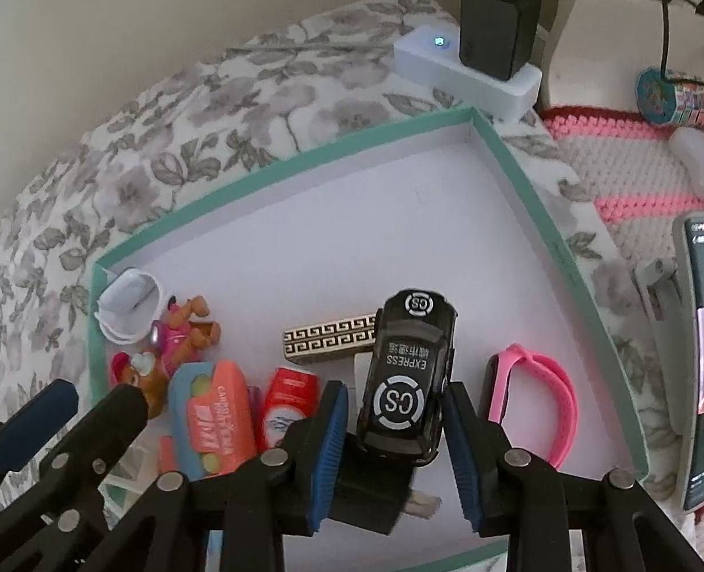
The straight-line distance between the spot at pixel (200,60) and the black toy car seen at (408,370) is 18 in.
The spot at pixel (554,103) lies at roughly 9 in from the camera.
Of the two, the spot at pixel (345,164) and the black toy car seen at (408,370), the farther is the spot at pixel (345,164).
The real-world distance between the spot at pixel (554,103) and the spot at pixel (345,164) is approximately 7 in.
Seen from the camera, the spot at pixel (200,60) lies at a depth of 14 in.
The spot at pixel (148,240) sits 9 in from the camera.
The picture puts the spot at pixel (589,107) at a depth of 8 in.
